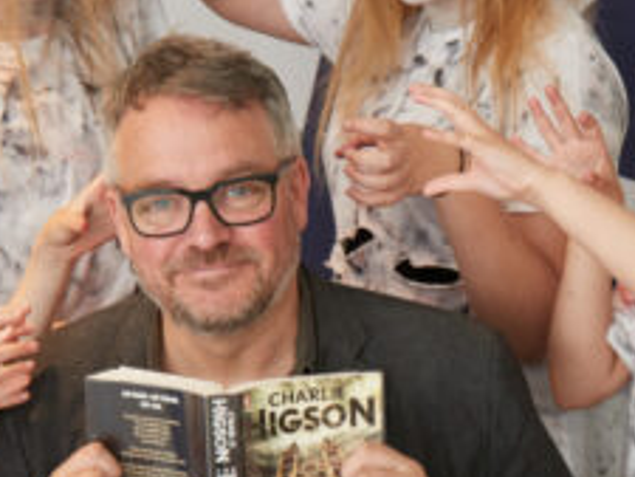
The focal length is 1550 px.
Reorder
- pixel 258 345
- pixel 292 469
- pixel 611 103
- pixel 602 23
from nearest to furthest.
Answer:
1. pixel 292 469
2. pixel 258 345
3. pixel 611 103
4. pixel 602 23

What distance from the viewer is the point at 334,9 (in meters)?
3.08

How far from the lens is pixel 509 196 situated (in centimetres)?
223

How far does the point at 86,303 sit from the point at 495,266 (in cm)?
76

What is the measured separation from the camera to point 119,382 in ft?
6.15

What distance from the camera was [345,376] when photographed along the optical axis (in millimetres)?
1854

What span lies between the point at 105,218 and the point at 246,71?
0.53 metres

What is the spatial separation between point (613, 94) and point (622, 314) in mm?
410

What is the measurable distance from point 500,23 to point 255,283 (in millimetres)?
794

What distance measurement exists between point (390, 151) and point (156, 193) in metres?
0.46

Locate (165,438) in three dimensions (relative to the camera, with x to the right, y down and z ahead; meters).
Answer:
(-0.18, 0.24, 1.86)

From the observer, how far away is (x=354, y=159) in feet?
7.98

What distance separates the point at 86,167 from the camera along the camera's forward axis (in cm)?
280

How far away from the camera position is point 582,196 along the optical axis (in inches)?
85.1

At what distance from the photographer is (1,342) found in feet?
7.06

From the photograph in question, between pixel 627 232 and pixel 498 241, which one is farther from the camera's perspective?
pixel 498 241

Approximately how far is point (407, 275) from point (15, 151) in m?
0.74

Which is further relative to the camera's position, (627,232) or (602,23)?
(602,23)

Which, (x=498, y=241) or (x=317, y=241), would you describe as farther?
(x=317, y=241)

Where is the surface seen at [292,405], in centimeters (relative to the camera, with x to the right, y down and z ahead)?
(-3, 20, 184)

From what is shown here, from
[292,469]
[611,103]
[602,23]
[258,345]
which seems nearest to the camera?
[292,469]

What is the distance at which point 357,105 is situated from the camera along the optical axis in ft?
9.26

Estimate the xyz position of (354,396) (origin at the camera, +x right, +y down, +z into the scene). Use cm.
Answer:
(4, 19, 187)
